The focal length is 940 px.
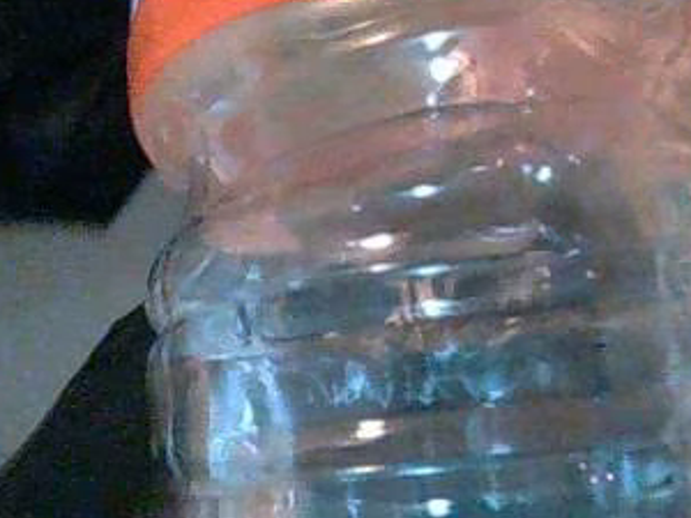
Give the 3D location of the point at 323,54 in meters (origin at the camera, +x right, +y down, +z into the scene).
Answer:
(-0.002, -0.015, 0.069)

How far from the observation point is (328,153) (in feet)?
0.23

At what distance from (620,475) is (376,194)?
2.5 cm

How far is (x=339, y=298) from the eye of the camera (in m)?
0.07

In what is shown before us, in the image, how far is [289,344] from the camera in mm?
66

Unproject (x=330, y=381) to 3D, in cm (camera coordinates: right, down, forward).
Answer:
(-0.1, 0.8, 6.5)

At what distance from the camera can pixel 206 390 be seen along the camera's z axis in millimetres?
68

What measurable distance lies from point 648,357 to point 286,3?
3.6cm

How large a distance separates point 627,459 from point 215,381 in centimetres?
2.9

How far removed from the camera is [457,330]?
63 mm

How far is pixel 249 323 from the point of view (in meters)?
0.07

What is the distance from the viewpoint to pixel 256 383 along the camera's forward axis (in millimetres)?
67

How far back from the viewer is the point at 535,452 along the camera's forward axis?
0.06 metres

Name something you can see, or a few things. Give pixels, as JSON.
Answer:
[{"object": "clear bottle", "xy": [477, 466]}]
